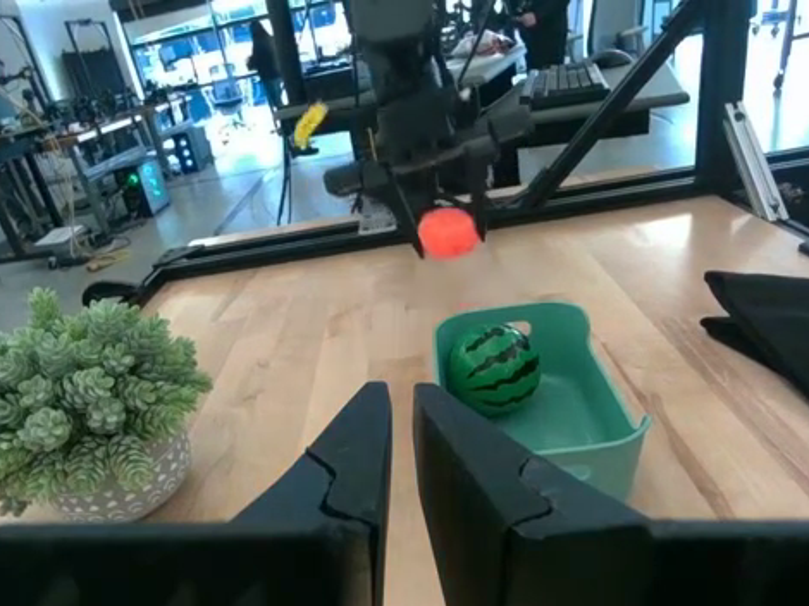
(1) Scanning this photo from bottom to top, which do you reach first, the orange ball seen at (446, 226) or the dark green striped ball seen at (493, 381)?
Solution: The dark green striped ball.
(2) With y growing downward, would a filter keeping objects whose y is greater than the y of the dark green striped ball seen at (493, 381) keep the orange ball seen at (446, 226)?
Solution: No.
